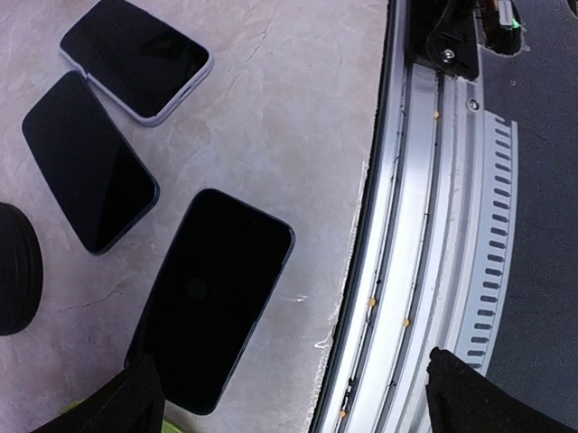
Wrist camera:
[request] Horizontal alignment with the black phone at (229, 252) requires moving which way, left or right?
[reply] Left.
[request] How far must I push the gripper forward so the fingertips line up with the black phone at (229, 252)?
[reply] 106 millimetres.
